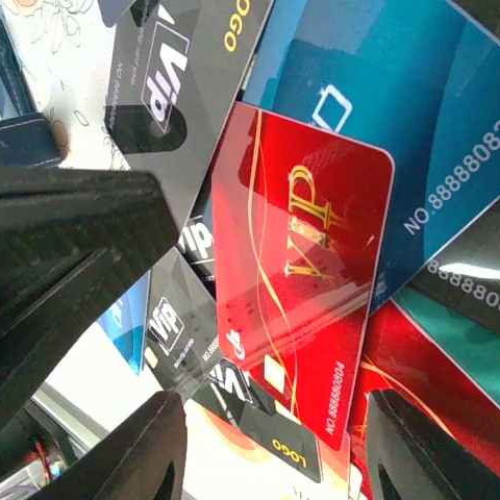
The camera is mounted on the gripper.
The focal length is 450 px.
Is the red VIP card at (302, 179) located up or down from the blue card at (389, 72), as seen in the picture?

down

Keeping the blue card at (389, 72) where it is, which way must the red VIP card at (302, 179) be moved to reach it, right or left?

right

